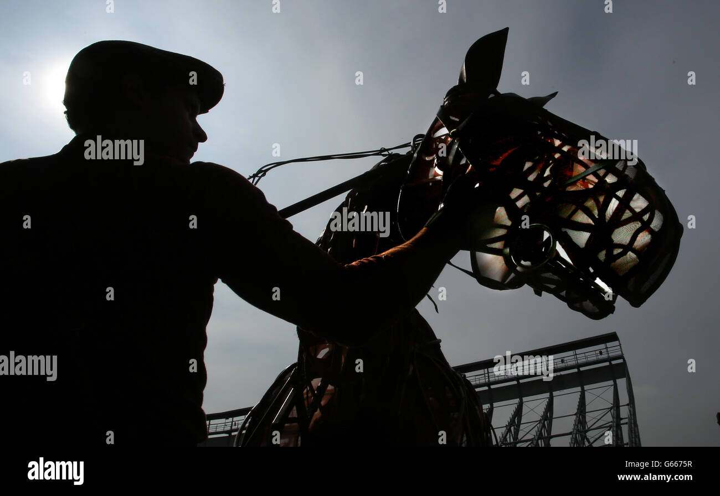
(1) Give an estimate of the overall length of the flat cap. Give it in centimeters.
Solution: 26.0
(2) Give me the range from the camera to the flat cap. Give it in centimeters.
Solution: 102.4
